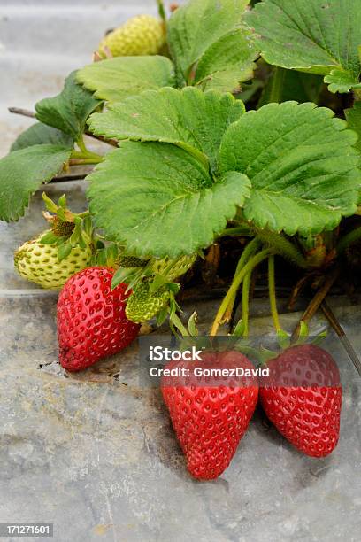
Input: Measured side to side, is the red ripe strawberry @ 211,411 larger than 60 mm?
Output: No.
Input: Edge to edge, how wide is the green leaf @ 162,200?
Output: About 56 mm.
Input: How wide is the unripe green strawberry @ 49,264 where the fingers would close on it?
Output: About 31 mm.
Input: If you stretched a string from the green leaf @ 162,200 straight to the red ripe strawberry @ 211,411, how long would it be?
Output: About 78 mm.
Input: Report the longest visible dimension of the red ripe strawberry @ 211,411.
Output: About 46 mm.
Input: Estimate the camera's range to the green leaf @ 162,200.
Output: About 398 mm.
